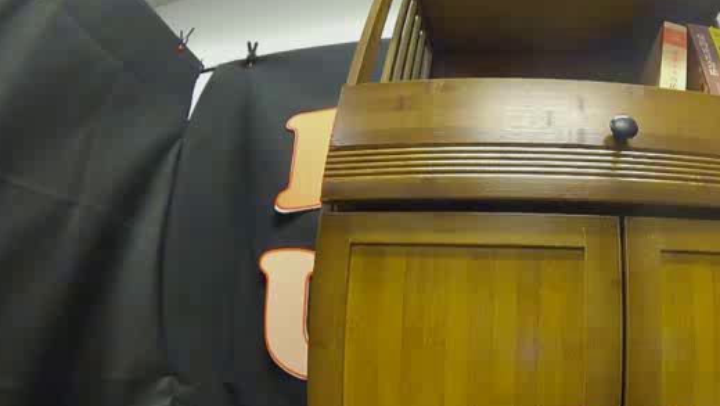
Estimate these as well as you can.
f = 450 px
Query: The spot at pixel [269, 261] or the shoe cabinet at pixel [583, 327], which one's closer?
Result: The shoe cabinet at pixel [583, 327].
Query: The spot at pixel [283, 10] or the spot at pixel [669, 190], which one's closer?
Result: The spot at pixel [669, 190].
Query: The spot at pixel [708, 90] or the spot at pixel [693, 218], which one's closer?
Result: The spot at pixel [693, 218].
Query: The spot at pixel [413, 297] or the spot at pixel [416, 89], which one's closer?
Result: The spot at pixel [413, 297].
